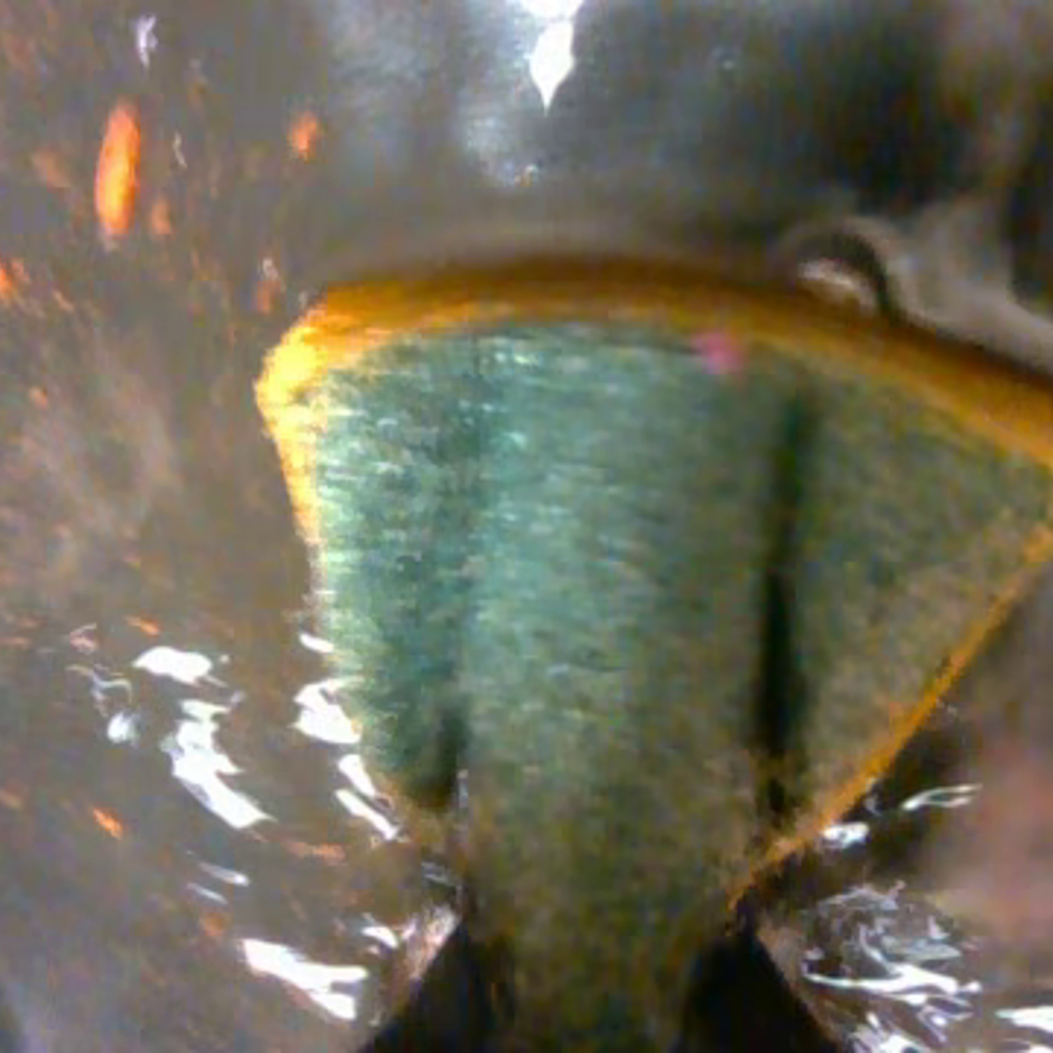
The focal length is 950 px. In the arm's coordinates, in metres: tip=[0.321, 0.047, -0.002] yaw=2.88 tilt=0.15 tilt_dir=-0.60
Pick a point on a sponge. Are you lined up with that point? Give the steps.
Sponge: at (639, 586)
Where the gripper would land: (604, 842)
Offset right in the image ≈ 0.004 m
Offset up in the image ≈ 0.035 m
Image right, in the arm's axes = (cos(yaw), sin(yaw)) = (cos(2.88), sin(2.88)) = (-0.966, 0.259)
Image up, in the arm's axes = (-sin(yaw), cos(yaw)) = (-0.259, -0.966)
Move = offset right * image right + offset up * image up = 0.004 * (-0.966, 0.259) + 0.035 * (-0.259, -0.966) = (-0.013, -0.033) m
New position = tip + move = (0.321, 0.047) + (-0.013, -0.033) = (0.308, 0.014) m
Length of the move = sqrt((-0.013)^2 + (-0.033)^2) = 0.035 m
Lined up (within 0.02 m)? 0.035 >= 0.02, so no
